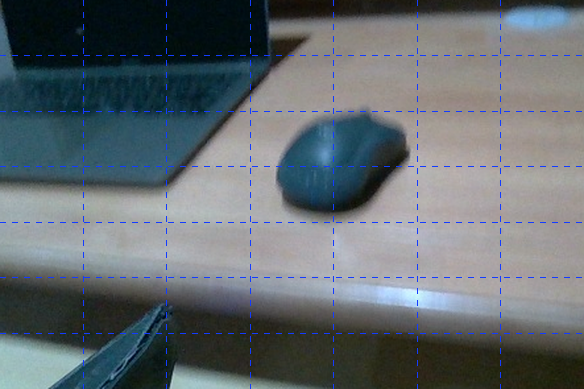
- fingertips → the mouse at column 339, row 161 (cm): 19.9
